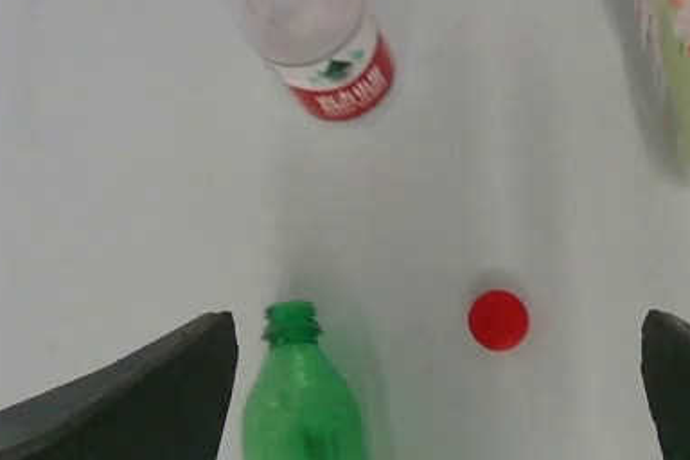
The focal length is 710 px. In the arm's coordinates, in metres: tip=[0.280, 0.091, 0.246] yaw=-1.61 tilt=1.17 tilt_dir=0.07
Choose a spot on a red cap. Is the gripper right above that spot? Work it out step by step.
Red cap: pixel (498, 317)
Going straight down, the gripper lands at: (552, 394)
Error right in the image: about -0.025 m
Error up in the image: about 0.040 m
Image right, in the arm's axes = (cos(yaw), sin(yaw)) = (cos(-1.61), sin(-1.61)) = (-0.039, -0.999)
Image up, in the arm's axes = (-sin(yaw), cos(yaw)) = (0.999, -0.039)
Move = error right * image right + error up * image up = -0.025 * (-0.039, -0.999) + 0.040 * (0.999, -0.039) = (0.041, 0.023) m
Goal = tip + move = (0.280, 0.091) + (0.041, 0.023) = (0.321, 0.114) m
Length of the move = sqrt(0.041^2 + 0.023^2) = 0.047 m
Lined up (within 0.02 m)? 0.047 >= 0.02, so no
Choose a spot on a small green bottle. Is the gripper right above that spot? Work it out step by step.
Small green bottle: pixel (302, 442)
Going straight down, the gripper lands at: (552, 394)
Error right in the image: about -0.117 m
Error up in the image: about -0.024 m
Image right, in the arm's axes = (cos(yaw), sin(yaw)) = (cos(-1.61), sin(-1.61)) = (-0.039, -0.999)
Image up, in the arm's axes = (-sin(yaw), cos(yaw)) = (0.999, -0.039)
Move = error right * image right + error up * image up = -0.117 * (-0.039, -0.999) + (-0.024) * (0.999, -0.039) = (-0.019, 0.118) m
Goal = tip + move = (0.280, 0.091) + (-0.019, 0.118) = (0.261, 0.209) m
Length of the move = sqrt((-0.019)^2 + 0.118^2) = 0.120 m
Lined up (within 0.02 m)? 0.120 >= 0.02, so no
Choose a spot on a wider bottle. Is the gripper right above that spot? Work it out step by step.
Wider bottle: pixel (295, 2)
Going straight down, the gripper lands at: (552, 394)
Error right in the image: about -0.091 m
Error up in the image: about 0.164 m
Image right, in the arm's axes = (cos(yaw), sin(yaw)) = (cos(-1.61), sin(-1.61)) = (-0.039, -0.999)
Image up, in the arm's axes = (-sin(yaw), cos(yaw)) = (0.999, -0.039)
Move = error right * image right + error up * image up = -0.091 * (-0.039, -0.999) + 0.164 * (0.999, -0.039) = (0.167, 0.085) m
Goal = tip + move = (0.280, 0.091) + (0.167, 0.085) = (0.447, 0.176) m
Length of the move = sqrt(0.167^2 + 0.085^2) = 0.187 m
Lined up (within 0.02 m)? 0.187 >= 0.02, so no
